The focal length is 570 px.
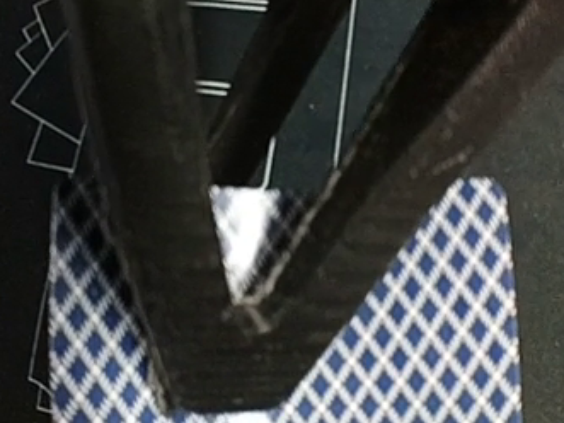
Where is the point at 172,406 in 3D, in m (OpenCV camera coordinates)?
(-0.013, 0.023, 0.063)

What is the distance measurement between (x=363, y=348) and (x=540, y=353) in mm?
121

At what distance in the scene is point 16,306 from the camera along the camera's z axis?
0.565 ft

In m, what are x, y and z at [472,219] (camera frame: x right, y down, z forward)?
(0.025, 0.001, 0.071)

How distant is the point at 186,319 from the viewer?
0.192 ft

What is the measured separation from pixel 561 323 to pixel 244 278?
0.453 feet

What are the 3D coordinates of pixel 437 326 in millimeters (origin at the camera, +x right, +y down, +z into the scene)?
(19, 14, 69)

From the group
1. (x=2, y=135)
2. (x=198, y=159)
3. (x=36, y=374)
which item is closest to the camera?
(x=198, y=159)

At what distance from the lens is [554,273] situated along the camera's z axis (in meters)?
0.17

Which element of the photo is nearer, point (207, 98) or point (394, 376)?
point (394, 376)

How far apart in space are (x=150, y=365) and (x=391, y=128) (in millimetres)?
38

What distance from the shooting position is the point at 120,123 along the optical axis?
0.05 metres

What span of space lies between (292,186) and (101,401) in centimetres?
12.3

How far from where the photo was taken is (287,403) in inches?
2.57

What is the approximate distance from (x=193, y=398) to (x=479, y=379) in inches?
1.39

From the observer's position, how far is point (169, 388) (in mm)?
62

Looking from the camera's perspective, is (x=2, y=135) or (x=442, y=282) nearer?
(x=442, y=282)

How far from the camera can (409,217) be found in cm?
6.1

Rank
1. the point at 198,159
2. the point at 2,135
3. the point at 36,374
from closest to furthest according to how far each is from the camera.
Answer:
the point at 198,159 < the point at 36,374 < the point at 2,135

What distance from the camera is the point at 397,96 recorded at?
59 mm

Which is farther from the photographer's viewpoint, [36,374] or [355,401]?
[36,374]

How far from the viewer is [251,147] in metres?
0.11
